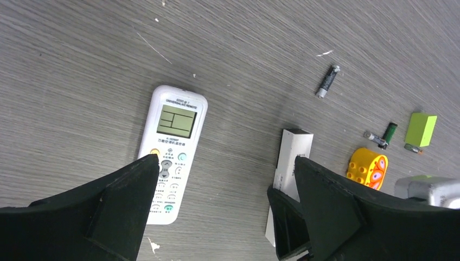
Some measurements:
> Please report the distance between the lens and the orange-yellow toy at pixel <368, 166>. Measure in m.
Approximately 0.323 m.
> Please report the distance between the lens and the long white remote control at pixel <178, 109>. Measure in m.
Approximately 0.203 m.
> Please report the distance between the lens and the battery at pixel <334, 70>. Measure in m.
Approximately 0.279 m.
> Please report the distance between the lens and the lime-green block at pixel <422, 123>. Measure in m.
Approximately 0.364 m.
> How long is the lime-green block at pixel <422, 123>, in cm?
It's about 5.2 cm long.
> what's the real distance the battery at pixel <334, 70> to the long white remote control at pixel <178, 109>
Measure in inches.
It's about 7.6 in.
